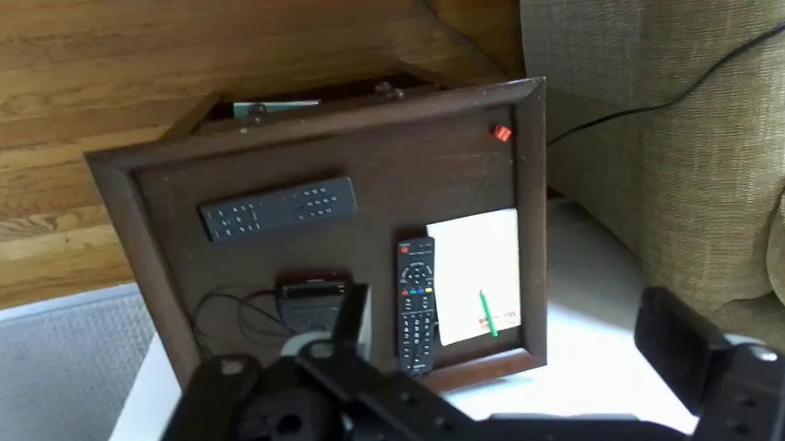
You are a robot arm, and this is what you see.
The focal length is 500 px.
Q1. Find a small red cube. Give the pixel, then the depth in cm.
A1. (501, 132), 62 cm

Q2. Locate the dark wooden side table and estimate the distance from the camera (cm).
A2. (533, 169), 64 cm

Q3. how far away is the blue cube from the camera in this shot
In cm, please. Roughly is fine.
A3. no blue cube in view

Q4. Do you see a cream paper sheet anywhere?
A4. yes

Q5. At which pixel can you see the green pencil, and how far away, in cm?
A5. (488, 312), 71 cm

